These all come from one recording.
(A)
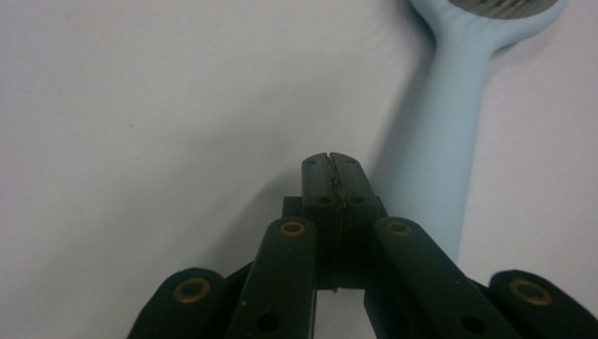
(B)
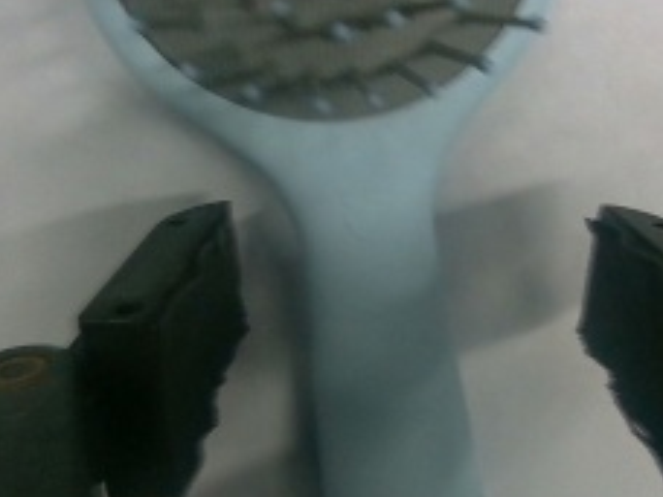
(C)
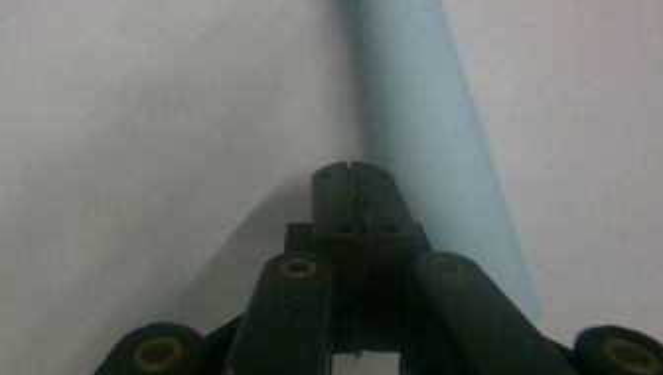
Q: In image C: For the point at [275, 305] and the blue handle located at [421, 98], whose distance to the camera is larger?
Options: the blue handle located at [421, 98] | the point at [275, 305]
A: the blue handle located at [421, 98]
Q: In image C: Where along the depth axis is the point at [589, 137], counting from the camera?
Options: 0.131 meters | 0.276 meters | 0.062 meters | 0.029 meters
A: 0.131 meters
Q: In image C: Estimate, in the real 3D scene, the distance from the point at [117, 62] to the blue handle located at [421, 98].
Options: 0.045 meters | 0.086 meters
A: 0.086 meters
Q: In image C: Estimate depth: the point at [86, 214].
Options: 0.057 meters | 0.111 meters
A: 0.111 meters
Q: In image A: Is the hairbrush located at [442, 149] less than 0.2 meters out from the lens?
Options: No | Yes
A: Yes
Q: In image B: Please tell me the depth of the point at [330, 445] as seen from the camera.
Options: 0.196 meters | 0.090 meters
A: 0.090 meters
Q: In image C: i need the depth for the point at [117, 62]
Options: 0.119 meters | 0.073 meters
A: 0.119 meters
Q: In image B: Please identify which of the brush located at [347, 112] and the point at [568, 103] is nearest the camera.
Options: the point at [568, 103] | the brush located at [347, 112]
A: the brush located at [347, 112]
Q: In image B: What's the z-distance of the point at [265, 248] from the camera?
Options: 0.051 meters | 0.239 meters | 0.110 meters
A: 0.110 meters
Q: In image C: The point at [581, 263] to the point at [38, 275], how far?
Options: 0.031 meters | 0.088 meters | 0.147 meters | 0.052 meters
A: 0.147 meters
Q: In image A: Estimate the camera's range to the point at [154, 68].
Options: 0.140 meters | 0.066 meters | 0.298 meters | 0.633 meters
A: 0.140 meters
